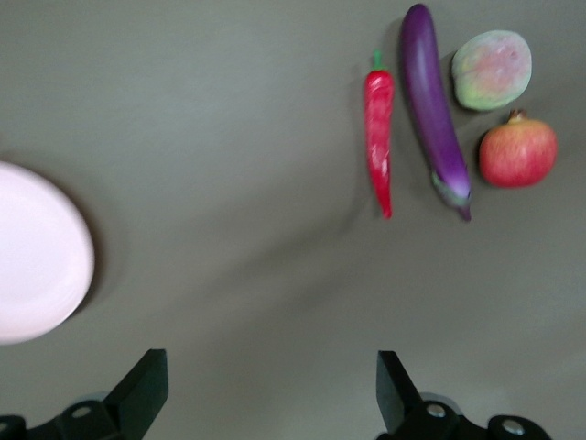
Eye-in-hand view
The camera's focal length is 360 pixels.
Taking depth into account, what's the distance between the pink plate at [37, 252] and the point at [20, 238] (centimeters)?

approx. 2.2 centimeters

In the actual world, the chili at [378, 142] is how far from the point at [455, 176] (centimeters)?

approx. 9.9 centimeters

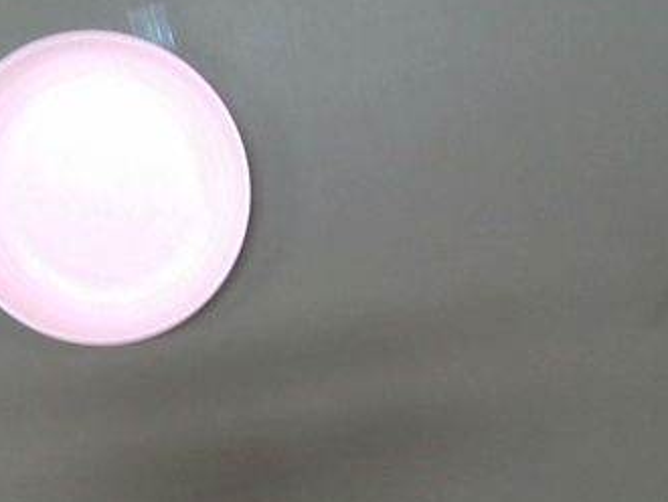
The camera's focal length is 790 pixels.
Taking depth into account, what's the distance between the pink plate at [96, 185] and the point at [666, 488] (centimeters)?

approx. 45.1 centimeters

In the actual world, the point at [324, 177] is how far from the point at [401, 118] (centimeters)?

approx. 6.3 centimeters

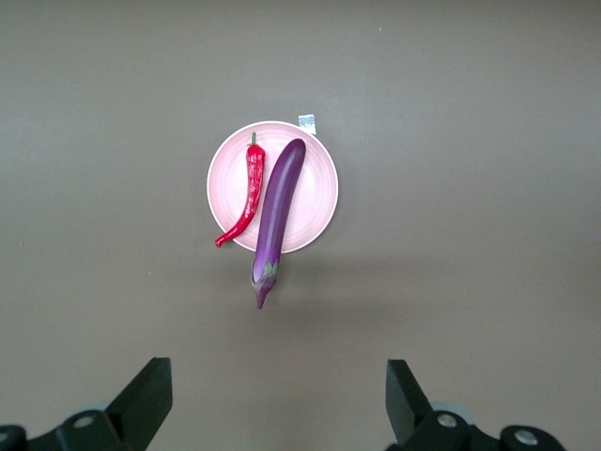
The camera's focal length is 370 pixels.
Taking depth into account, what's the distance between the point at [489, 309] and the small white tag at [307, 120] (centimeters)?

approx. 40.8 centimeters

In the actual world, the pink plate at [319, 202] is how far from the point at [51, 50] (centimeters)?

approx. 47.7 centimeters

